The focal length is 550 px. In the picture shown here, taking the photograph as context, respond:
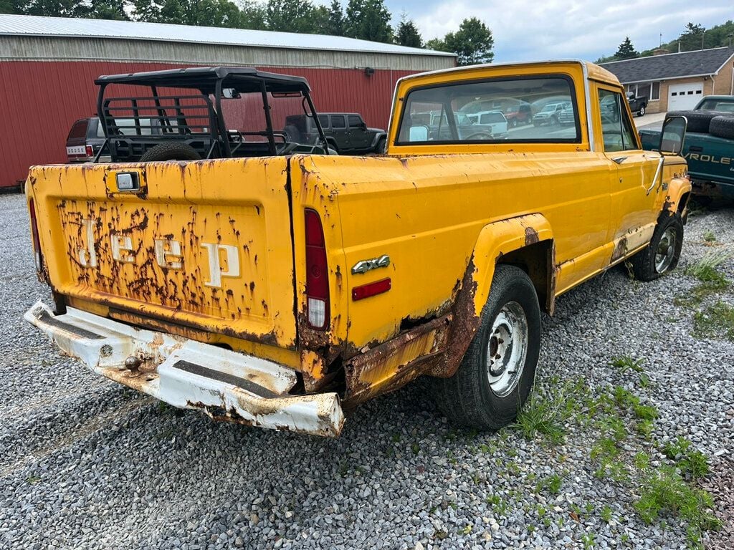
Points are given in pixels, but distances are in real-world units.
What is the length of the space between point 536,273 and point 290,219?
195 cm

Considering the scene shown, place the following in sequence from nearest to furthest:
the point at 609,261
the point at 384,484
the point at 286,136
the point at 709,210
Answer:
1. the point at 384,484
2. the point at 609,261
3. the point at 286,136
4. the point at 709,210

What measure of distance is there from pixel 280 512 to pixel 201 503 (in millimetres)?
388

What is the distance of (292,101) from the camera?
284 inches

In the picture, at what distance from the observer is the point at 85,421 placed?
3.32 m

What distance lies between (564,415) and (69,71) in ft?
57.3

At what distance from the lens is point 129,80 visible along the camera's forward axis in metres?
5.66

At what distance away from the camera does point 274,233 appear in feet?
6.81

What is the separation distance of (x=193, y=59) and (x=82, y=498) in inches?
724

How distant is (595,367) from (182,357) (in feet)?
9.16

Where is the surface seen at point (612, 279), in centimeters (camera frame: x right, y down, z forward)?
(260, 5, 587)

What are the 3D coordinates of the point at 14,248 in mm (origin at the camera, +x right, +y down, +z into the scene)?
(-5301, -394, 8320)

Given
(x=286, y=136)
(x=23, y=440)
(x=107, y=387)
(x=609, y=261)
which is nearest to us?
(x=23, y=440)

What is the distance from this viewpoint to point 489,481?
2641mm

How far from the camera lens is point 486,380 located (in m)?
2.85

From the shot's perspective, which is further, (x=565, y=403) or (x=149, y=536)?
(x=565, y=403)

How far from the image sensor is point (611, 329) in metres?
4.53

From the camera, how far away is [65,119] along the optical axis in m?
16.0

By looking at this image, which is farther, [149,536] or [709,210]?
[709,210]

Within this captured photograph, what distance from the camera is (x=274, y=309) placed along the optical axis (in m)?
2.17

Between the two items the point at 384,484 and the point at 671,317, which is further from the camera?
the point at 671,317

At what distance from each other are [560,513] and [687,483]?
0.70m

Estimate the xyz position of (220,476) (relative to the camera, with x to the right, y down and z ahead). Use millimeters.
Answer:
(-731, 1006, 2756)
